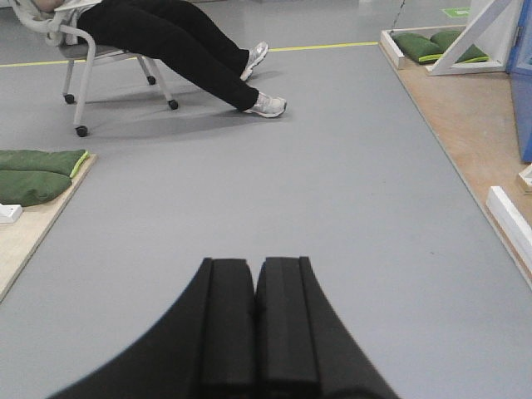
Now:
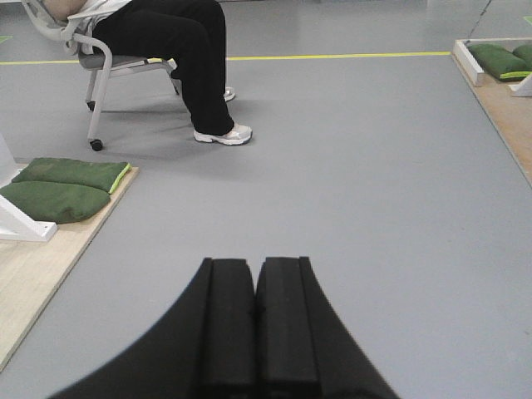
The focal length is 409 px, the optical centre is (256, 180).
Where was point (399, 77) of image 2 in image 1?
[333, 65]
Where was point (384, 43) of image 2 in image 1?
[320, 36]
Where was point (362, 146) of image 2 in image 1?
[301, 124]
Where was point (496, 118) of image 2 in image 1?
[414, 94]
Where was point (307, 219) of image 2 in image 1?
[254, 185]
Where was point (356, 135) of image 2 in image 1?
[296, 115]
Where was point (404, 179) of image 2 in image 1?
[337, 147]
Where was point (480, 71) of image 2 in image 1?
[401, 55]
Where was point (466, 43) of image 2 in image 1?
[390, 33]
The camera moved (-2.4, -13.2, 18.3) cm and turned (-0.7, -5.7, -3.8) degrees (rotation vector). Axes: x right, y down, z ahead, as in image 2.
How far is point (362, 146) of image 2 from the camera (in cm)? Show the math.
Same point in image 1: (301, 124)
Lens distortion: small
Without the rotation = (301, 124) rotated by (0.7, 5.7, 3.8) degrees = (347, 122)
Disparity in y = 122 - 146 = -24 px
Pixels from centre = 122 - 180 = -58 px
Depth = (focal length * move down - pixels from centre * move ahead) / disparity = (409 * (-13.2) - (-58) * 18.3) / (-24) = (-5398.8 - (-1061.4)) / (-24) = -4337.4 / (-24) = 180.7 cm
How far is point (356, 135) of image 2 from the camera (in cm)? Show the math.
Same point in image 1: (296, 115)
Lens distortion: small
Without the rotation = (296, 115) rotated by (0.7, 5.7, 3.8) degrees = (342, 113)
Disparity in y = 113 - 135 = -22 px
Pixels from centre = 113 - 180 = -67 px
Depth = (focal length * move down - pixels from centre * move ahead) / disparity = (409 * (-13.2) - (-67) * 18.3) / (-22) = (-5398.8 - (-1226.1)) / (-22) = -4172.7 / (-22) = 189.7 cm
